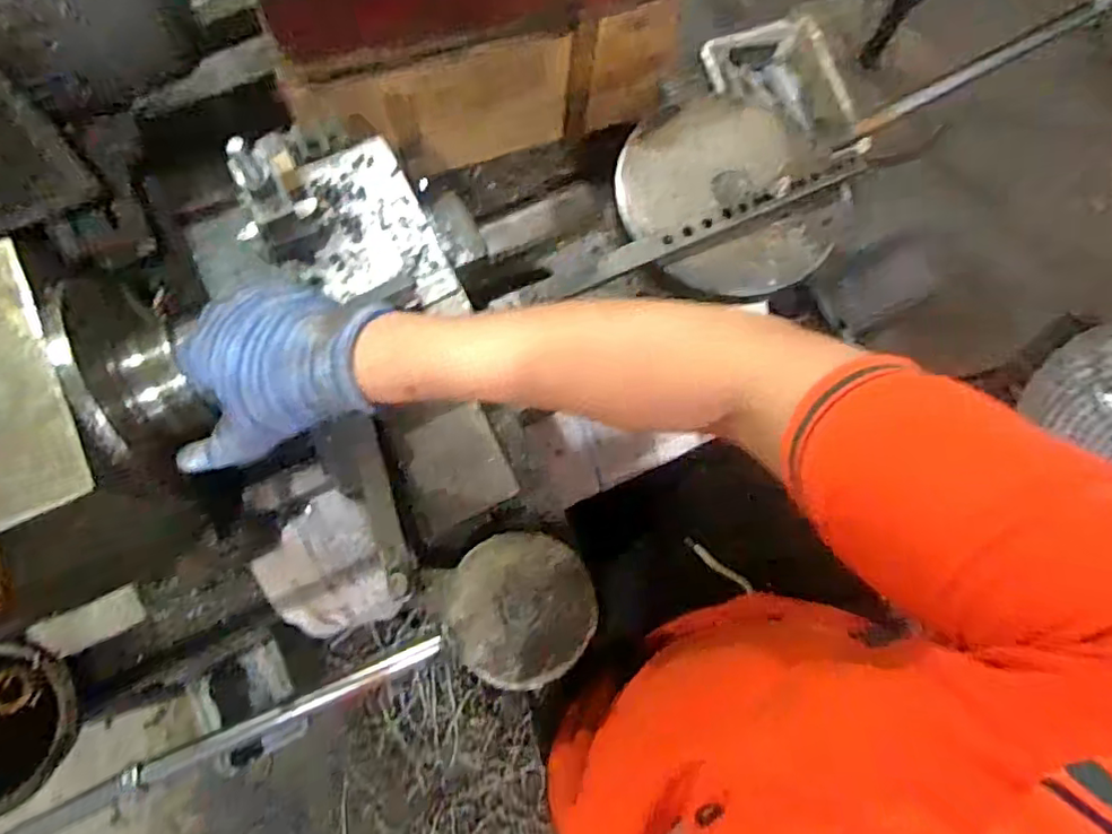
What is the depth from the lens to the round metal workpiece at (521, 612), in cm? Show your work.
Edges: (521, 532), (521, 692)
Physical size parallel to the image plane ≈ 10.8 cm
Size in the image = 692 − 532 = 160 px
Focal length ≈ 680 px
Distance from the camera = focal length × physical size / size in the image = 680 × 10.8 / 160 = 45.9 cm
